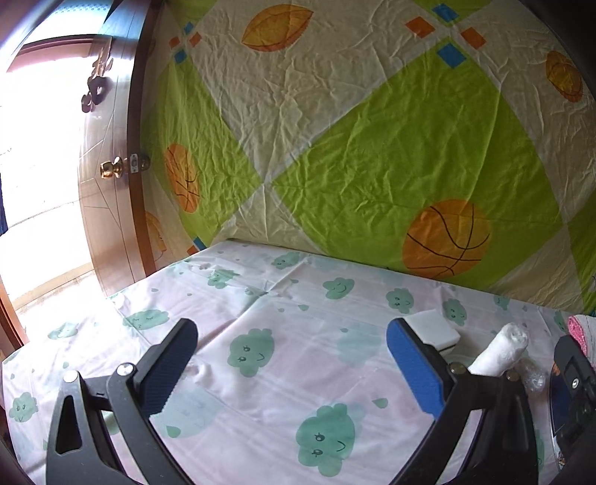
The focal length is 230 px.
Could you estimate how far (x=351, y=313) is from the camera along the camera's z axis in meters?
0.282

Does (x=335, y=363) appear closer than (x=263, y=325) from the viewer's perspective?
Yes

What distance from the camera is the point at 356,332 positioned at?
24.7cm

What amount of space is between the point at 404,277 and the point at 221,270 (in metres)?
0.314

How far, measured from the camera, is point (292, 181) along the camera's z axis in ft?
1.208

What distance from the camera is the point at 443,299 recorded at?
0.296 metres

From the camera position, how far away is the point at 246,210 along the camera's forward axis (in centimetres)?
43.6

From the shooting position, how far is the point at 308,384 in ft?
0.602

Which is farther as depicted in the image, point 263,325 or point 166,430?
point 263,325

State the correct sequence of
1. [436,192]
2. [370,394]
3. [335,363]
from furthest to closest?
[436,192], [335,363], [370,394]

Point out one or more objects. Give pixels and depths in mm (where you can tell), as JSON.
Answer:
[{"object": "white roll", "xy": [500, 350]}, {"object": "sponge", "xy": [434, 328], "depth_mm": 204}]

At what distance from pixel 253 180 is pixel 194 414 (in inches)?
14.63

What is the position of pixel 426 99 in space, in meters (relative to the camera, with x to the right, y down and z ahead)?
(0.189, -0.217, 0.221)

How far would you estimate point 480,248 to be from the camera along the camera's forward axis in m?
0.269

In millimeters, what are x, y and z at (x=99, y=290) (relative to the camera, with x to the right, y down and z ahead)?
(-1243, 228, 1076)

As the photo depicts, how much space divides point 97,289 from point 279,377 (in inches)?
62.87

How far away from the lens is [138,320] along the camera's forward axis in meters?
0.242

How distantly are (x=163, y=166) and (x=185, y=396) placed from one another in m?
0.561
